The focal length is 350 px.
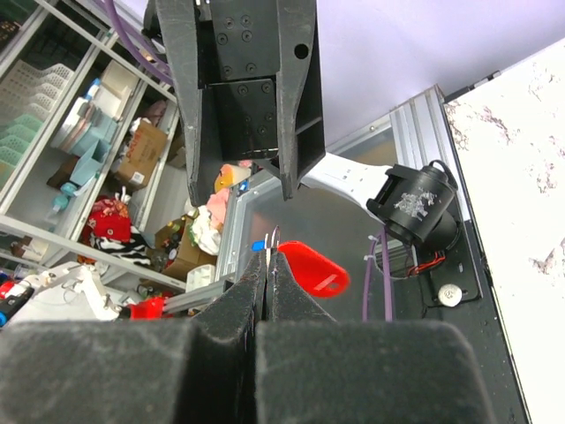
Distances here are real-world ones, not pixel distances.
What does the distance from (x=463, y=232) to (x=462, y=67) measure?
307 millimetres

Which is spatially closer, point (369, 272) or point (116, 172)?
point (369, 272)

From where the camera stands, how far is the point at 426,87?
62.6 cm

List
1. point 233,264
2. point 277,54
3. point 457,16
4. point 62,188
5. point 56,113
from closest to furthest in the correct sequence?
point 277,54, point 457,16, point 233,264, point 56,113, point 62,188

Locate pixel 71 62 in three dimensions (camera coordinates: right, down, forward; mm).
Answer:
(-1384, -980, 2216)

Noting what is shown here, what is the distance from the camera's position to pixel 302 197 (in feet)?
2.46

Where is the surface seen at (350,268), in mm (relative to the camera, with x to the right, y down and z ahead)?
(110, 90, 576)

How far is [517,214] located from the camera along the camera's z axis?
43.3 cm

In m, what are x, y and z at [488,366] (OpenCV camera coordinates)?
(0.229, 0.171, 0.385)

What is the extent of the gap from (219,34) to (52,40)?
8.744ft

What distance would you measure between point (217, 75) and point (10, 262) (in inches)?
85.10

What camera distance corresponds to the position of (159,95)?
99.77 inches

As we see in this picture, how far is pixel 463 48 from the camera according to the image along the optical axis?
0.56 m

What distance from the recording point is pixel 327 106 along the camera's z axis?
2.219 feet

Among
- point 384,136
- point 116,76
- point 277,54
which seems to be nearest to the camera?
point 277,54

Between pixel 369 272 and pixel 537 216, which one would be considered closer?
pixel 537 216

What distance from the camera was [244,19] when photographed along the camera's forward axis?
0.19 metres

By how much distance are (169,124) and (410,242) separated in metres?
2.34

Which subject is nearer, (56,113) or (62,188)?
(56,113)

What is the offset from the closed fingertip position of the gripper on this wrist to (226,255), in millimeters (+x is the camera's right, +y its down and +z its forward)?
(-138, 83, 708)

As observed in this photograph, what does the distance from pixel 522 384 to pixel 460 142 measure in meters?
0.34

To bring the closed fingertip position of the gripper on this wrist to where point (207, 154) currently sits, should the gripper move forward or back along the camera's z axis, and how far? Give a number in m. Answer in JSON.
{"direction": "forward", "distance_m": 0.034}

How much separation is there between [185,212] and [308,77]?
99.48 inches

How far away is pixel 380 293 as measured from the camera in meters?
0.52

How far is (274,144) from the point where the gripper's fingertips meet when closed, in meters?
0.10

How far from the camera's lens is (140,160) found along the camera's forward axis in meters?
2.13

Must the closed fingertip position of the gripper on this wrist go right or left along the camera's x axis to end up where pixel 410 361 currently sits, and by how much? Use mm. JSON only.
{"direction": "right", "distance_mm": 18}
